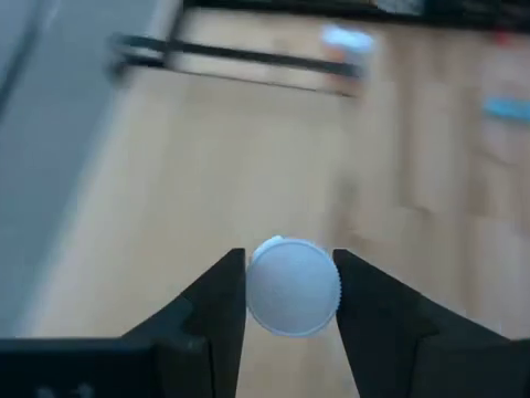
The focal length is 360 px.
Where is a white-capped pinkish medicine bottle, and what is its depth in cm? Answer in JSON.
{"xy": [294, 284], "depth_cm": 9.5}
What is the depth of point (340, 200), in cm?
41.8
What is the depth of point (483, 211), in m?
0.403
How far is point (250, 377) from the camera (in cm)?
22.6
